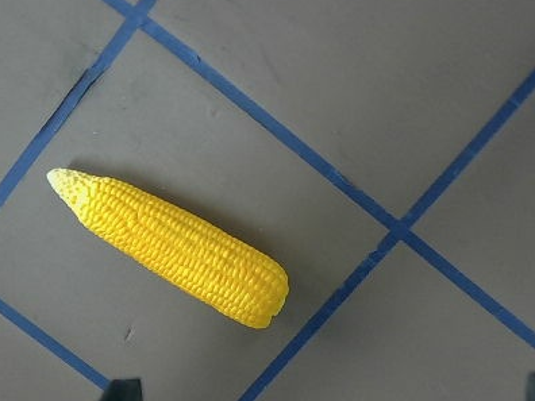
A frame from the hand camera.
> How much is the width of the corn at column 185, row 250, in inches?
1.8 in wide.
